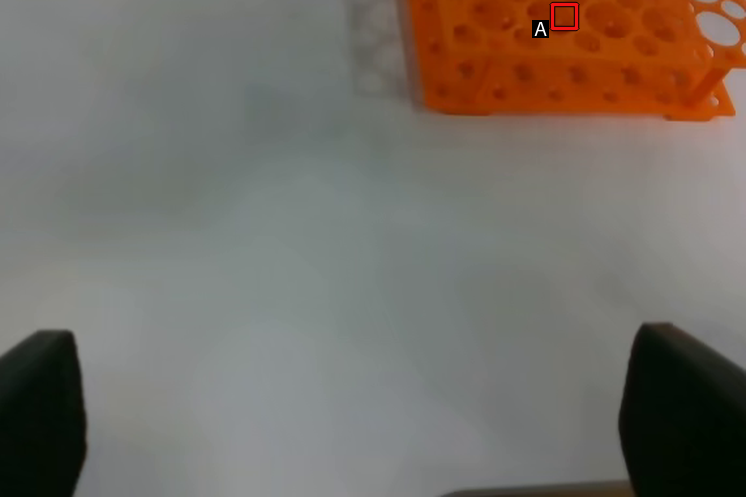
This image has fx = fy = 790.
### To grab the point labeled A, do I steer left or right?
Right!

